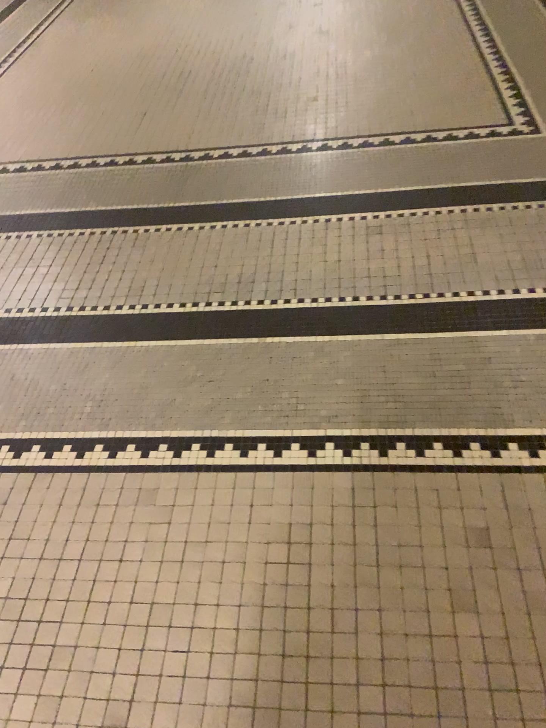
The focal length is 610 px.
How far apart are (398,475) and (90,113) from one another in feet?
8.08

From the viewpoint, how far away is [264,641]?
112cm

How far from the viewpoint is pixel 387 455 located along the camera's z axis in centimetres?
137

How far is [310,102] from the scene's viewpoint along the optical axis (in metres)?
2.75

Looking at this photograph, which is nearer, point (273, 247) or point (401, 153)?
point (273, 247)

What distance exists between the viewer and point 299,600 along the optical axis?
116 cm

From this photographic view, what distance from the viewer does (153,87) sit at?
122 inches

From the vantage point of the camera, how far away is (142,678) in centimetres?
110

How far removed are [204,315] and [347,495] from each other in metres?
0.73

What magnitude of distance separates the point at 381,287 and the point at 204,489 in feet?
2.66

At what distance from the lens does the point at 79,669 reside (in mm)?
1125

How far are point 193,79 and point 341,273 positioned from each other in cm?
187

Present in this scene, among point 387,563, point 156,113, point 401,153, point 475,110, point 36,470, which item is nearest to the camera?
point 387,563

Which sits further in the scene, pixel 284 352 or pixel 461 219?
pixel 461 219

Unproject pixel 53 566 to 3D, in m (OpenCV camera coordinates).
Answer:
(-0.46, 0.43, 1.27)

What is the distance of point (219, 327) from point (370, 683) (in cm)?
101

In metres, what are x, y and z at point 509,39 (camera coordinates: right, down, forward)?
(1.16, -1.60, 2.96)

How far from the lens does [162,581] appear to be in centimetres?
123

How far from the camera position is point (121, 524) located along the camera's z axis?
4.36 feet

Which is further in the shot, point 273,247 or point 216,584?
point 273,247

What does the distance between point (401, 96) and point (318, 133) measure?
460 millimetres

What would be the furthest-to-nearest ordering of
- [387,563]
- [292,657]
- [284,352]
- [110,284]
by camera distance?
1. [110,284]
2. [284,352]
3. [387,563]
4. [292,657]

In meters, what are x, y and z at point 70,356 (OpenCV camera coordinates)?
(-0.58, -0.02, 1.73)
